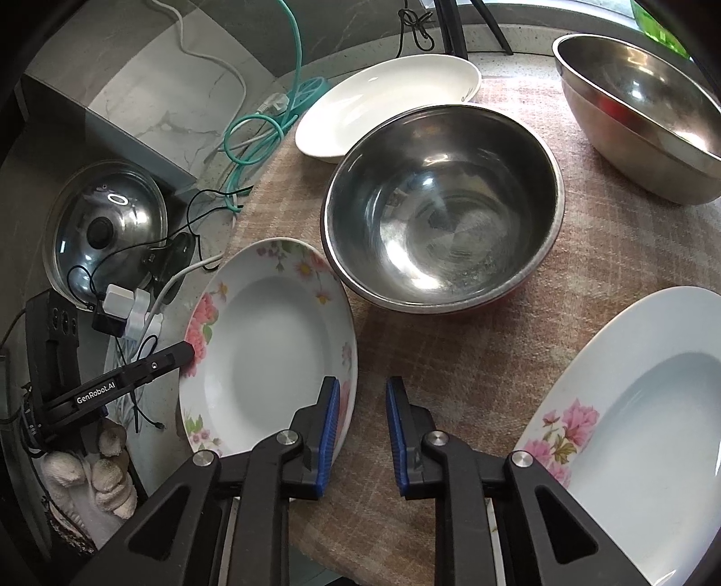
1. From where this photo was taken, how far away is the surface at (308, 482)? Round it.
about 6 cm
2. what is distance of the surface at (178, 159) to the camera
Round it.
about 35 cm
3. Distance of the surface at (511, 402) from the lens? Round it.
about 12 cm
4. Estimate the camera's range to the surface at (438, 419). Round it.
about 13 cm
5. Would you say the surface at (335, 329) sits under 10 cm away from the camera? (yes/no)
no
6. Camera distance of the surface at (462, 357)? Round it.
about 14 cm
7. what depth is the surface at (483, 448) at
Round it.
about 12 cm
